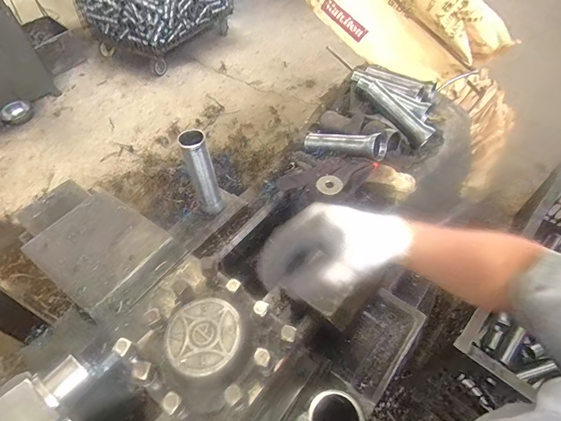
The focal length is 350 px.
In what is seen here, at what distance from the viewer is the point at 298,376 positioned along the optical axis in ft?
1.56

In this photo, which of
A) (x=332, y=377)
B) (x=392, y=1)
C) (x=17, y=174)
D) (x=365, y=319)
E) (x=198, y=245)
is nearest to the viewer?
(x=332, y=377)

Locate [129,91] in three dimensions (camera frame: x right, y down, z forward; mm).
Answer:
(-1070, -841, 2465)

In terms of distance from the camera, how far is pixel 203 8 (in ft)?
8.26

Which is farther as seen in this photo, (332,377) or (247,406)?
(332,377)

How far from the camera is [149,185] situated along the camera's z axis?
1.93 meters

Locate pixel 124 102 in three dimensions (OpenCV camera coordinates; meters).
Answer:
(-1.079, -0.748, 2.409)

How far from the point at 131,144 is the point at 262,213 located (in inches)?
65.38

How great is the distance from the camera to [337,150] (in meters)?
0.76

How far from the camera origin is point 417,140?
2.650ft

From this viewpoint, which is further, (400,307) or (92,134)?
(92,134)

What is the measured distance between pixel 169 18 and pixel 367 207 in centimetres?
228.3

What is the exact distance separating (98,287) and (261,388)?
35.3 centimetres

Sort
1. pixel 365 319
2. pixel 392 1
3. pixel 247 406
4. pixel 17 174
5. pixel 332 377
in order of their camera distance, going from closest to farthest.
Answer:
1. pixel 247 406
2. pixel 332 377
3. pixel 365 319
4. pixel 392 1
5. pixel 17 174

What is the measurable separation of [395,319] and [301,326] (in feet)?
0.60

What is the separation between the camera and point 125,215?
26.58 inches

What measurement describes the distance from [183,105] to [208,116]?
0.20 metres

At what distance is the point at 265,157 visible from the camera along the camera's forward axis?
2020 millimetres

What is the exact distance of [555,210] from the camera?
1.42 metres

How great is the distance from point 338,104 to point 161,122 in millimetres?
1666

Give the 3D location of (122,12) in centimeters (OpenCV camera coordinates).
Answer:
(-104.5, -131.1, 230.7)

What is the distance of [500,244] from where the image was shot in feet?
1.28
